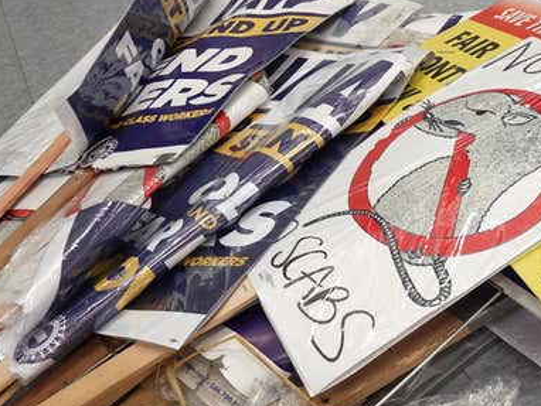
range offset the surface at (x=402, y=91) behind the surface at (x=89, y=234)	0.23 m.
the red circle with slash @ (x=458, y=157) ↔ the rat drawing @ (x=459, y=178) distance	0.04 m.
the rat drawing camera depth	1.39 m.
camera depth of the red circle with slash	1.41 m.
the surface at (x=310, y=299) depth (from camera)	1.34 m.
